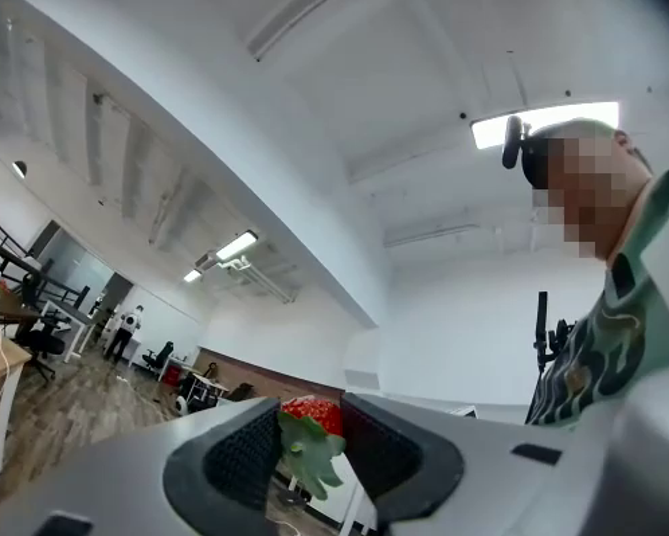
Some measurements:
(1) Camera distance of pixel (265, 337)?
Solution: Roughly 3.54 meters
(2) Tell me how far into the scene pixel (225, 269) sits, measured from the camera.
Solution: Roughly 3.57 meters
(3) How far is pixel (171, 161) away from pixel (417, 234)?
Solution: Roughly 3.91 meters
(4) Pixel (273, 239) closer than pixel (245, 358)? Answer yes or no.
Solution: Yes
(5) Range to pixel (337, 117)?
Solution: Roughly 1.81 meters
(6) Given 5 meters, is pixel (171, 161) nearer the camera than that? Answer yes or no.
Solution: Yes
